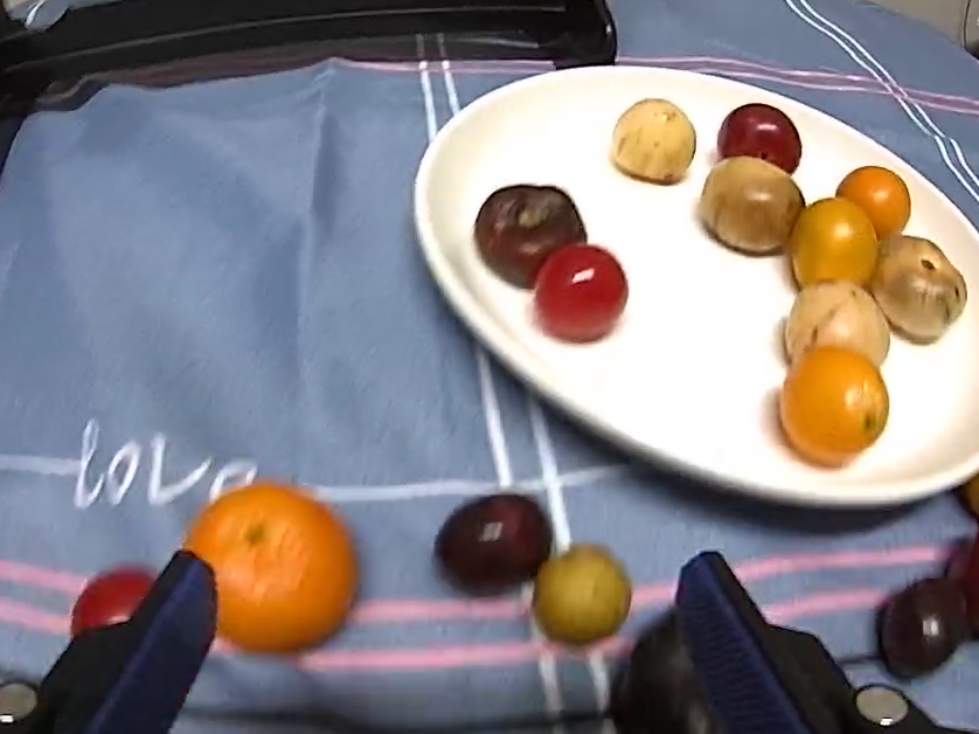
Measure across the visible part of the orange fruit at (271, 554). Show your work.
True size ~ 4.3 cm
Opposite edges: (244, 485), (309, 649)
Size in pixels = sqrt((309 - 244)**2 + (649 - 485)**2) = 176 px
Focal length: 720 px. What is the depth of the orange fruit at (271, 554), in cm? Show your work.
Depth = focal length * true size / size in pixels = 720 * 4.3 / 176 = 17.6 cm
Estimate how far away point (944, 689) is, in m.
0.162
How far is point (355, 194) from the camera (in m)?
0.292
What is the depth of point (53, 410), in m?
0.218
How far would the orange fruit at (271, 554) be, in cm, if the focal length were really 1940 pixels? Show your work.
Depth = focal length * true size / size in pixels = 1940 * 4.3 / 176 = 47.4 cm
